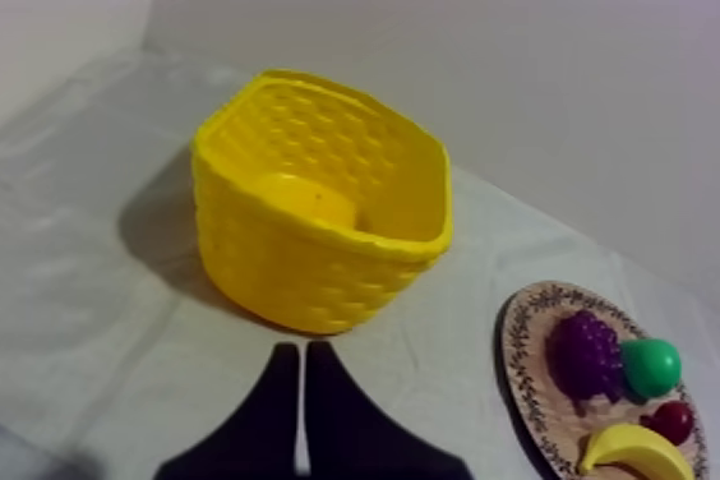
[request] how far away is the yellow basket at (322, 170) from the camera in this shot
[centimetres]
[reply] 53.9 cm
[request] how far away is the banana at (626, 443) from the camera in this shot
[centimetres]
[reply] 33.6 cm
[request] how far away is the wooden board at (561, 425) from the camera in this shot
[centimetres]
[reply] 36.6 cm
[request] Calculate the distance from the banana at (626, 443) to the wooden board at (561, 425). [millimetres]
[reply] 68 mm
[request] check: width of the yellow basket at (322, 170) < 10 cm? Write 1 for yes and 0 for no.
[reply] 0
